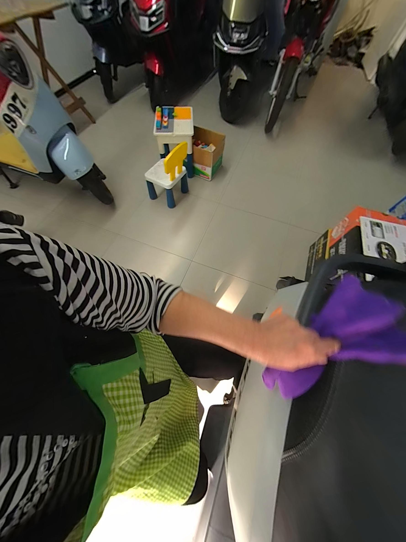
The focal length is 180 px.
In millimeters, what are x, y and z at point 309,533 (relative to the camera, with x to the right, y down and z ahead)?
(159, 390, 265)

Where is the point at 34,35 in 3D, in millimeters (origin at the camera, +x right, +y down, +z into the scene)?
(-1255, -1755, 1328)

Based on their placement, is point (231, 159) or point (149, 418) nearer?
point (149, 418)

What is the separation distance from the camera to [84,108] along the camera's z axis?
6.199 feet

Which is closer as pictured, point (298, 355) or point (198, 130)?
point (298, 355)

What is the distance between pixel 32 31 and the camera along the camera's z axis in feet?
4.278

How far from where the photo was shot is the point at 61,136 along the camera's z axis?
1.039 m

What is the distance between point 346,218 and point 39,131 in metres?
1.778

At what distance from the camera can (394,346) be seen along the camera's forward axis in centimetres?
24.9

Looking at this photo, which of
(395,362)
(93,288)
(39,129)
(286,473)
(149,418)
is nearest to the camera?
(93,288)

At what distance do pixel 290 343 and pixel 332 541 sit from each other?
0.937 feet

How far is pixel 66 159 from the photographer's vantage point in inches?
44.28

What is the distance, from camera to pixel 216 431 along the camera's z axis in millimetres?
578

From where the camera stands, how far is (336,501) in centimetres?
27.4

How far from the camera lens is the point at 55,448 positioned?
16.9 centimetres

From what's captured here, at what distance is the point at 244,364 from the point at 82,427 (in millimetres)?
492

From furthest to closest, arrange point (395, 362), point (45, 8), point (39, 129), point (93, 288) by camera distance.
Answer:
point (45, 8), point (39, 129), point (395, 362), point (93, 288)

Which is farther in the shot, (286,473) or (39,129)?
(39,129)

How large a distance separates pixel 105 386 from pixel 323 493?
387 mm

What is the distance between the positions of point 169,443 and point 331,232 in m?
1.308

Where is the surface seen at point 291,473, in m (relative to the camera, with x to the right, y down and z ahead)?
(0.158, 0.361, 0.318)

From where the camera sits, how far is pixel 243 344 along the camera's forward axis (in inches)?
10.72

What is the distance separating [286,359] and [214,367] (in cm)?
35.3
